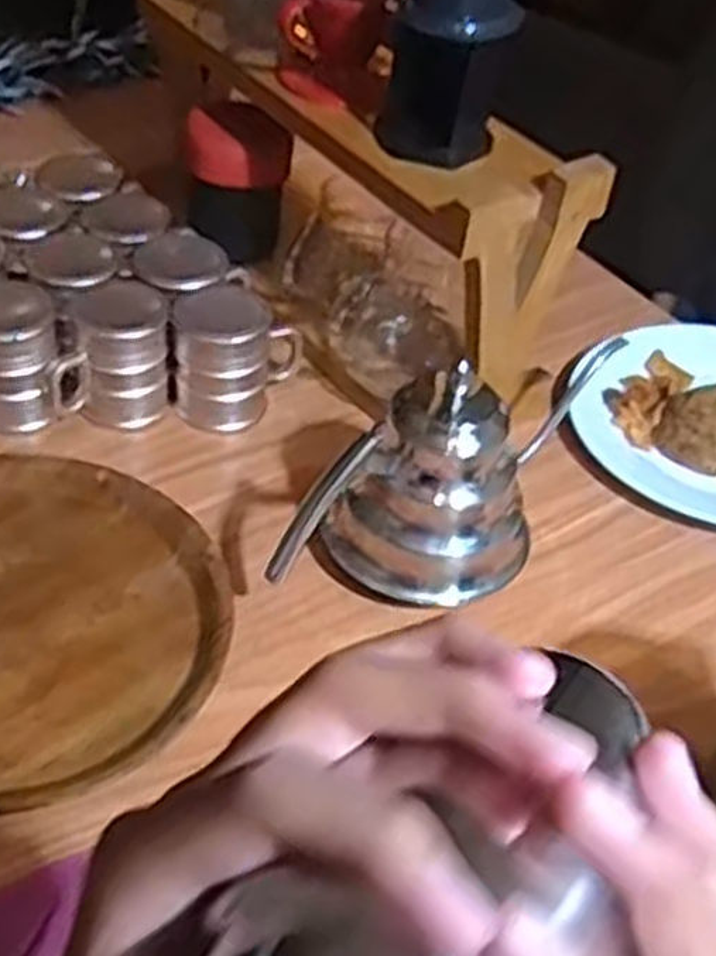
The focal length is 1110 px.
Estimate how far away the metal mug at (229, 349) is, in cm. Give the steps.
Endpoints: (234, 281), (234, 435)
Physical size: about 12.0 cm
Apparent size = 435 - 281 = 154 px
Depth = focal length * physical size / apparent size = 1110 * 12.0 / 154 = 86.5 cm
